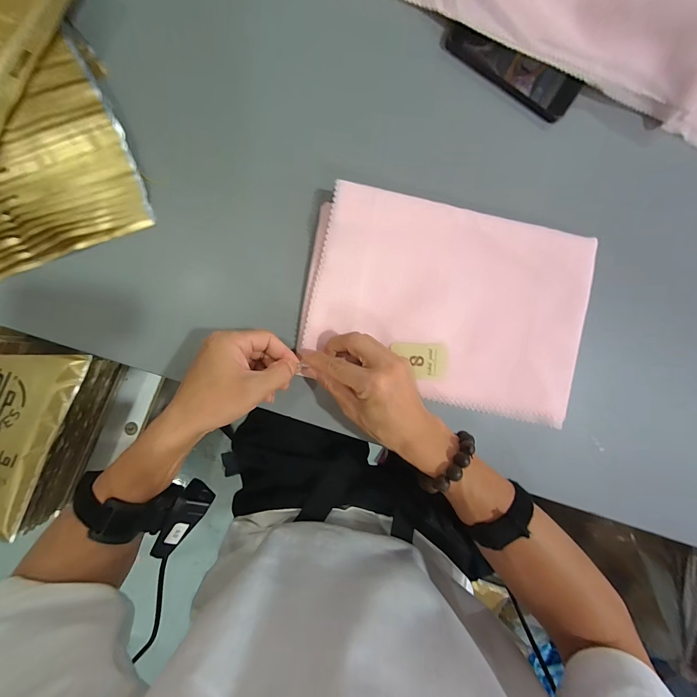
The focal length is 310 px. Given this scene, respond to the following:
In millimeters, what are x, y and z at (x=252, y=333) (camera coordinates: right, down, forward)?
(-93, -14, 301)

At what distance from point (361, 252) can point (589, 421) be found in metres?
0.63

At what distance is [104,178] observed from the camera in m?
0.33

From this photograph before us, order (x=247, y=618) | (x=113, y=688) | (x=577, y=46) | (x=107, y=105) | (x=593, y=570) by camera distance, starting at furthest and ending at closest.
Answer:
(x=577, y=46), (x=107, y=105), (x=593, y=570), (x=247, y=618), (x=113, y=688)

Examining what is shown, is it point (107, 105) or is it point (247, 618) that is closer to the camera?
point (247, 618)

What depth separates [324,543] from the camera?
1.137ft

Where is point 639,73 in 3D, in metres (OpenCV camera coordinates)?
(0.333, -0.315, 0.358)

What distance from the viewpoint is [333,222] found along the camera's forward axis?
0.32m

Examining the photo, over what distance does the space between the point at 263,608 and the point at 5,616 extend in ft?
0.58

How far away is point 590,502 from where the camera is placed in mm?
666

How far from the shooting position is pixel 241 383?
27.1 centimetres

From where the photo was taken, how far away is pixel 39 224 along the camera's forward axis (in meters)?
0.32

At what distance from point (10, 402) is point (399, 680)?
0.72 meters

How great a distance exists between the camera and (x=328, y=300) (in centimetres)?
34.0

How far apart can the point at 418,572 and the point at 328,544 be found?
3.87 inches

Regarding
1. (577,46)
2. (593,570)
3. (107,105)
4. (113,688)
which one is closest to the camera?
(113,688)

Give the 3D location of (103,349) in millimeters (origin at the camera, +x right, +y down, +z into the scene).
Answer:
(-268, 1, 341)

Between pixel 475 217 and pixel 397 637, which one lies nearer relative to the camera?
pixel 397 637

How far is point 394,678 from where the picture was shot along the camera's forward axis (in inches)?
8.77

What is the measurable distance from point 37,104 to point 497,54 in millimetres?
489

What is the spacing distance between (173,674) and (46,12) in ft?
1.84

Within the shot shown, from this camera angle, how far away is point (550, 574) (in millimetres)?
271

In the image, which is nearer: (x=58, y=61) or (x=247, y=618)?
(x=247, y=618)
